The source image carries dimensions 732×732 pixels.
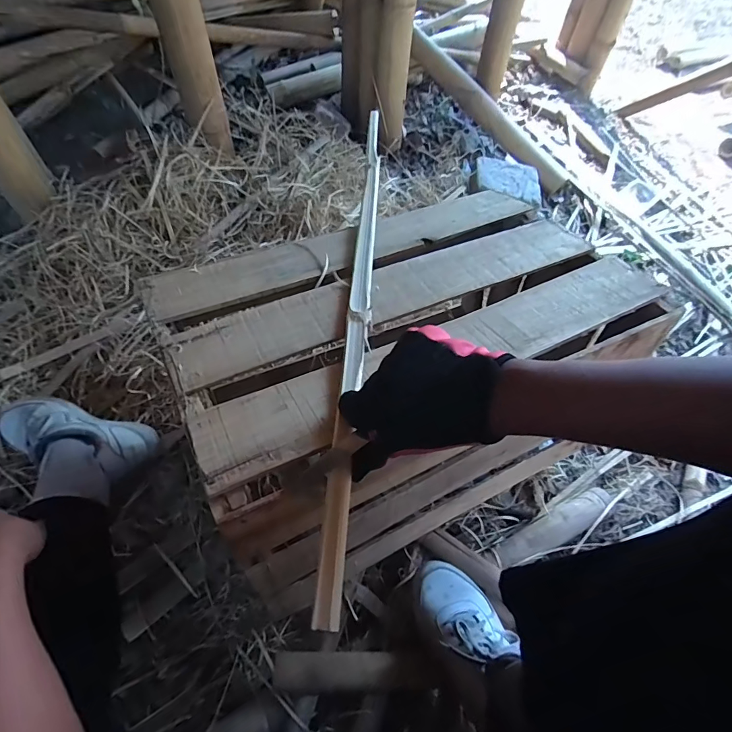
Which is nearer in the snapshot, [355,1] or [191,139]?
[191,139]

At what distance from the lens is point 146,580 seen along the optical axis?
63.4cm

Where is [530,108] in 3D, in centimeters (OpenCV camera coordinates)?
(59.4, -93.0, 152.4)

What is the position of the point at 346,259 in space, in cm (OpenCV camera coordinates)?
(-2.7, -14.4, 57.3)

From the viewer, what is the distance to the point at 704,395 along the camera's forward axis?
0.26 metres

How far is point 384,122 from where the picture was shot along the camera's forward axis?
122.3cm

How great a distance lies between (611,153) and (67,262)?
1.65m

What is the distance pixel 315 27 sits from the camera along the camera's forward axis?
1.21 metres

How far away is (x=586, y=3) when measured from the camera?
5.044ft

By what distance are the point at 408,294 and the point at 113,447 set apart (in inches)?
20.30

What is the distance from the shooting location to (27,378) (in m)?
0.80

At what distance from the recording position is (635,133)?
1.56 m

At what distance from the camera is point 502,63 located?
57.40 inches

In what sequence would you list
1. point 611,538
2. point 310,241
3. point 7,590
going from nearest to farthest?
point 7,590
point 310,241
point 611,538

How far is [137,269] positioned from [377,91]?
0.83 m

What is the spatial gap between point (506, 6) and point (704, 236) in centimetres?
94.6

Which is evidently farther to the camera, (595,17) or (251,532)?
(595,17)

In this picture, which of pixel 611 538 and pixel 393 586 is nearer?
pixel 393 586

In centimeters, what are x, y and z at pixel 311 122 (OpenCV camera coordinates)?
(-15.7, -70.6, 122.1)

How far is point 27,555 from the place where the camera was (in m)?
0.36

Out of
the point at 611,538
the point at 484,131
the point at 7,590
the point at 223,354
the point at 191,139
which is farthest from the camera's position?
the point at 484,131

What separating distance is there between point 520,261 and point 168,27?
2.930ft

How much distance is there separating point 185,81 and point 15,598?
104.1cm
